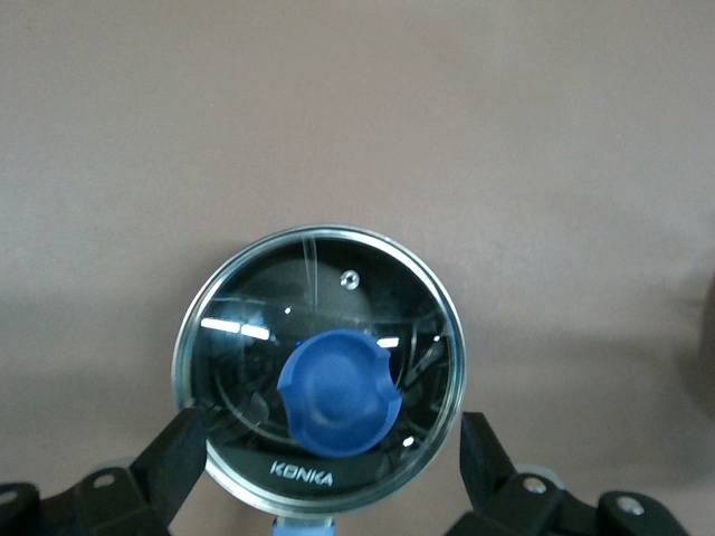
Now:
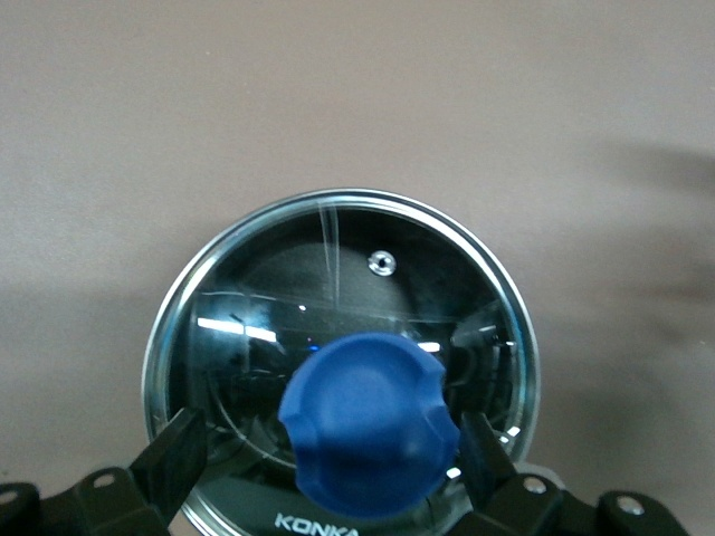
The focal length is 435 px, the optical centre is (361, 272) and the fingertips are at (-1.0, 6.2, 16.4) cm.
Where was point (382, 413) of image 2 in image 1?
[348, 386]
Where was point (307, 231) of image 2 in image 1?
[292, 251]
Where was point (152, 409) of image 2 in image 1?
[180, 387]
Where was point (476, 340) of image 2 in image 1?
[419, 337]
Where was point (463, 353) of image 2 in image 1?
[411, 346]
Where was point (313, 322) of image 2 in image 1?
[296, 323]
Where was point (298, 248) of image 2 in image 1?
[285, 264]
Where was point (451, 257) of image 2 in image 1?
[402, 275]
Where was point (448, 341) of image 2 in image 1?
[399, 337]
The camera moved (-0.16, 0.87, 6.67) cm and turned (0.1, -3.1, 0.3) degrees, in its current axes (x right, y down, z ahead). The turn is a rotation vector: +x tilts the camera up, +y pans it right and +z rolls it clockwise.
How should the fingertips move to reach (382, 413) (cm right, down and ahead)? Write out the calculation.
Same point in image 1: (348, 386)
Lens distortion: small
Without the rotation = (348, 386) rotated by (-0.1, 3.1, -0.3) degrees = (372, 387)
Shift in y = 387 − 413 = -26 px
Pixels from centre = 387 − 272 = 115 px
Depth = (focal length × move down − pixels from centre × move ahead) ÷ shift = (435 × 0.87 − 115 × 6.67) ÷ (-26) = (378.45 − 767.05) ÷ (-26) = -388.6 ÷ (-26) = 14.9 cm
Right of the camera = (x − centre x) × depth ÷ focal length = (382 − 361) × 14.9 ÷ 435 = 0.7 cm
Down from the camera = (y − centre y) × depth ÷ focal length = (413 − 272) × 14.9 ÷ 435 = 4.8 cm
From the fingertips = (right, down, depth) − fingertips = (0.7, 4.8, 14.9) − (-1.0, 6.2, 16.4) = (1.7, -1.4, -1.5) cm
Between the fingers? maybe
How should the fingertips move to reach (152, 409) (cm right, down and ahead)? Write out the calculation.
Same point in image 1: (180, 387)
Lens distortion: small
Without the rotation = (180, 387) rotated by (-0.1, 3.1, -0.3) degrees = (208, 386)
Shift in x = 208 − 152 = 56 px
Pixels from centre = 208 − 361 = -153 px
Depth = (focal length × move right − pixels from centre × move ahead) ÷ shift = (435 × (-0.16) − (-153) × 6.67) ÷ 56 = (-69.6 − (-1020.51)) ÷ 56 = 950.91 ÷ 56 = 17.0 cm
Right of the camera = (x − centre x) × depth ÷ focal length = (152 − 361) × 17.0 ÷ 435 = -8.2 cm
Down from the camera = (y − centre y) × depth ÷ focal length = (409 − 272) × 17.0 ÷ 435 = 5.4 cm
From the fingertips = (right, down, depth) − fingertips = (-8.2, 5.4, 17.0) − (-1.0, 6.2, 16.4) = (-7.2, -0.8, 0.6) cm
Between the fingers? no
